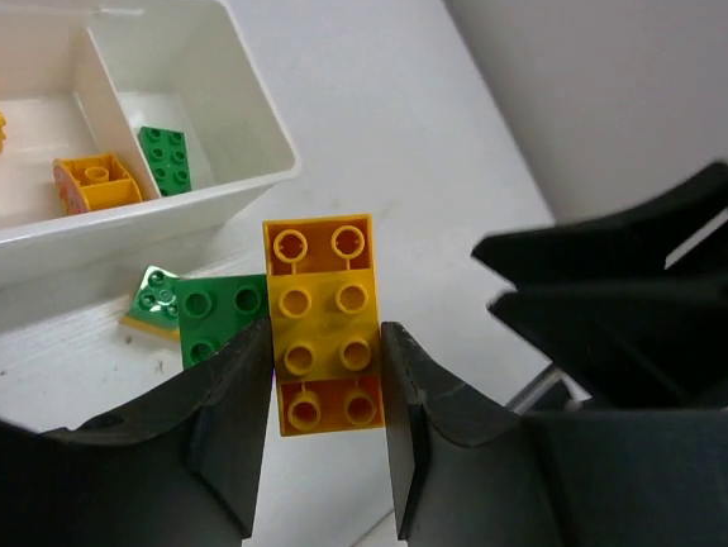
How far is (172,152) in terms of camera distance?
1.186 ft

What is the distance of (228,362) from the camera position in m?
0.105

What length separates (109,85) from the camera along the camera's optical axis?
296mm

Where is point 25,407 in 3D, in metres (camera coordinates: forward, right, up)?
(0.277, -0.194, -0.077)

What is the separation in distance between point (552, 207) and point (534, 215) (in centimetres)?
8.3

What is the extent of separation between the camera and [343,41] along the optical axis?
54.3cm

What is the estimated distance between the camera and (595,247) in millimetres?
232

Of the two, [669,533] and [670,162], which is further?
[670,162]

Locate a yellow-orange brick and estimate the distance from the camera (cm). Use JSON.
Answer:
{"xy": [320, 284], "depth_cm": 14.2}

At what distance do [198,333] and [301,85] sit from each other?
387mm

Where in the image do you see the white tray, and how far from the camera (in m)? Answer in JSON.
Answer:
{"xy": [138, 224], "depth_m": 0.277}

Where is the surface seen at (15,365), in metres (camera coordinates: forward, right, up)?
(0.281, -0.202, -0.053)

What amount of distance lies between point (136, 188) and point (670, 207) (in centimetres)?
28.6

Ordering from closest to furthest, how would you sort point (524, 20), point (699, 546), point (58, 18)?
1. point (699, 546)
2. point (58, 18)
3. point (524, 20)

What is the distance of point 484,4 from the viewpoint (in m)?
0.704

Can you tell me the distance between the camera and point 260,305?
154 mm

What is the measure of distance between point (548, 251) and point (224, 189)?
0.596 ft

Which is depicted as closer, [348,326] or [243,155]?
[348,326]

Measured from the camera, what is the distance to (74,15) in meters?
0.287
